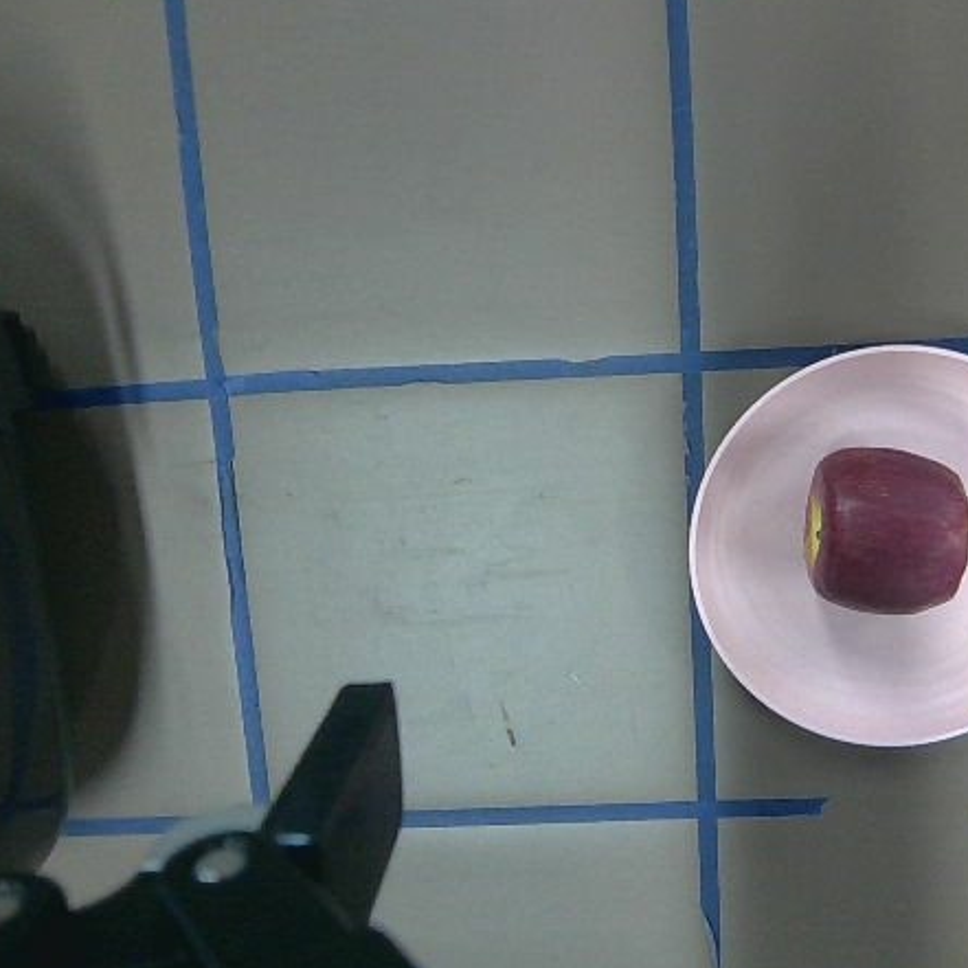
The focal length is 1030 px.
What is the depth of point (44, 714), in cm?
48.9
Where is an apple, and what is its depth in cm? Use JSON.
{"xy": [892, 530], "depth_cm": 43.6}
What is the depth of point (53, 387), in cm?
52.1
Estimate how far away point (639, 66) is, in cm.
48.9
